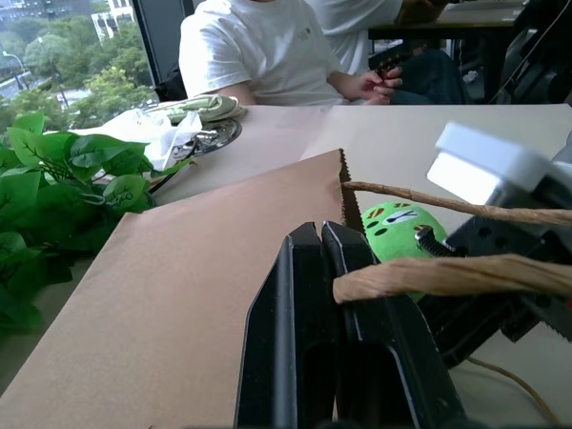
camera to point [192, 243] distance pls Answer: 0.180 meters
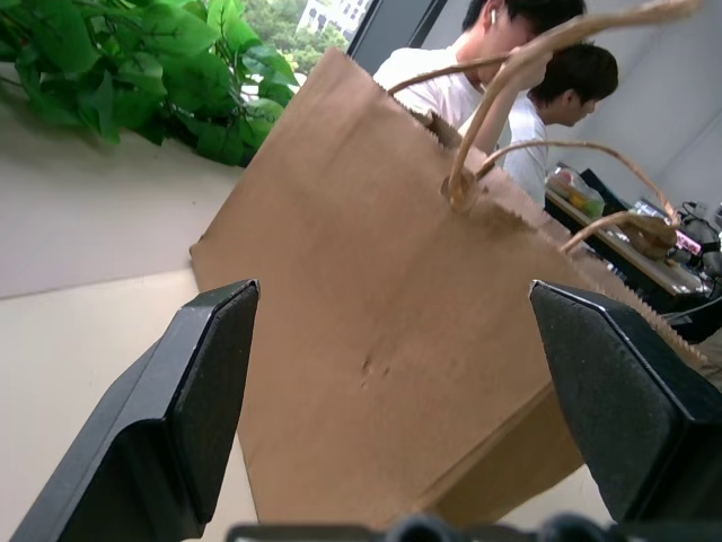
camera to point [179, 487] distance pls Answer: 0.065 meters
